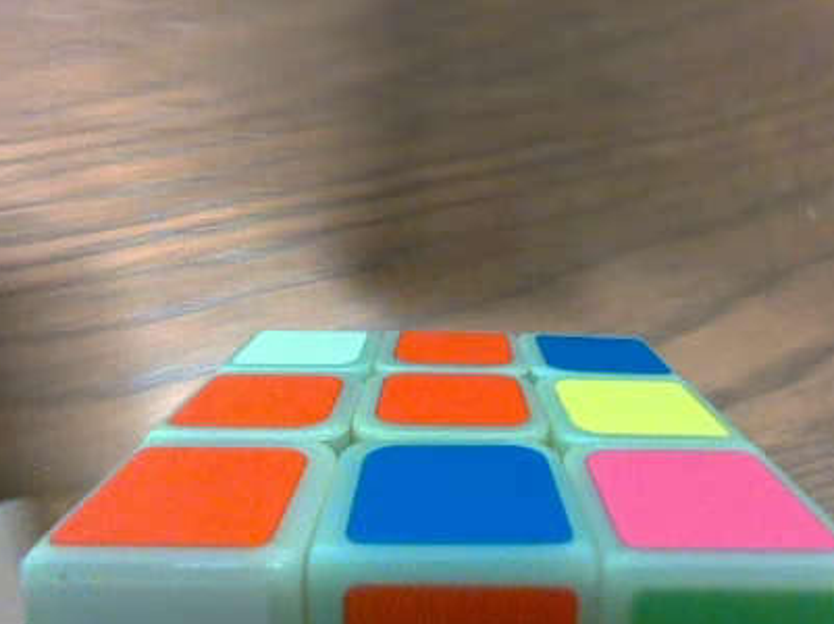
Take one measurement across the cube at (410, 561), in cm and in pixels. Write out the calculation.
Physical size: about 2.2 cm
Opposite edges: (310, 561), (595, 561)
Size in pixels = 595 - 310 = 285 px
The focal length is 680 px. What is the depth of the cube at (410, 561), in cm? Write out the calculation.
Distance from the camera = focal length * physical size / size in pixels = 680 * 2.2 / 285 = 5.2 cm
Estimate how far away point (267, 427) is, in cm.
7.4
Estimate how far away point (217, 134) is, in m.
0.171
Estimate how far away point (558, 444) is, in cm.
7.2
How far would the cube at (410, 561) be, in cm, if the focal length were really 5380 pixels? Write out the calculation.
Distance from the camera = focal length * physical size / size in pixels = 5380 * 2.2 / 285 = 41.5 cm
